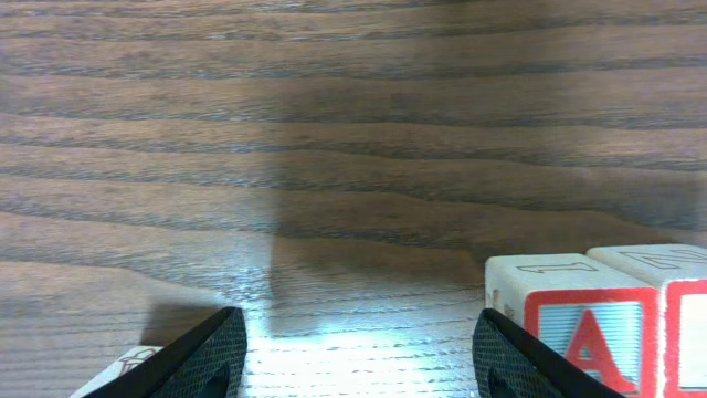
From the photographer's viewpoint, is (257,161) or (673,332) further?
(257,161)

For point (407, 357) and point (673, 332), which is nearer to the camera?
point (673, 332)

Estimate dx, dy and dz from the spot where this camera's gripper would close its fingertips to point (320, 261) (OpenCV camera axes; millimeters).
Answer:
(-10, -14, 17)

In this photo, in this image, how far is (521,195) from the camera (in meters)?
0.11

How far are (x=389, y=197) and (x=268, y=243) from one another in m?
0.04

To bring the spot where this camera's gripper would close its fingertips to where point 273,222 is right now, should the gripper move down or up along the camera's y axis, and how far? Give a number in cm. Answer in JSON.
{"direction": "up", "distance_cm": 2.6}

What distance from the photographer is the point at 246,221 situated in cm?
11.2

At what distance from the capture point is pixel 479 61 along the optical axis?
104mm

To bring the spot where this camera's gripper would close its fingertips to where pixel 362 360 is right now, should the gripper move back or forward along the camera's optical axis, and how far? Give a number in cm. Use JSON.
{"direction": "forward", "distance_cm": 2.0}

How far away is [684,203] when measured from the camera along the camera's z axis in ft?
0.34

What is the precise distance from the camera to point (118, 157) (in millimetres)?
112

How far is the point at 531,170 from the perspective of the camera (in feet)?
0.35

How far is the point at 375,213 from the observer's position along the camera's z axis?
0.11m

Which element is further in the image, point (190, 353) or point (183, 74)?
point (183, 74)

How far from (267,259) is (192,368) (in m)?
0.05

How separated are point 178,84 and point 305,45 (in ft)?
0.13

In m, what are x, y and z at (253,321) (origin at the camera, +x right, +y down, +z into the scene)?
(-0.033, 0.039, 0.116)

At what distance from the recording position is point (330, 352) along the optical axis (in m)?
0.12

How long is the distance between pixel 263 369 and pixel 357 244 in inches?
2.06

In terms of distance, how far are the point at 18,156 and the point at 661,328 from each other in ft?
0.61

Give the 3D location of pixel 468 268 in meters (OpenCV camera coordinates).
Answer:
(0.035, 0.021, 0.110)

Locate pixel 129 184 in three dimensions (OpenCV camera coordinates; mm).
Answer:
(-72, -5, 113)

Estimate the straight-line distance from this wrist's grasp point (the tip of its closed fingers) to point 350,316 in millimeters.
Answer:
19

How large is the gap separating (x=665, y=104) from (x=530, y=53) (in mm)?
42

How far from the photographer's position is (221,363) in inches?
3.19
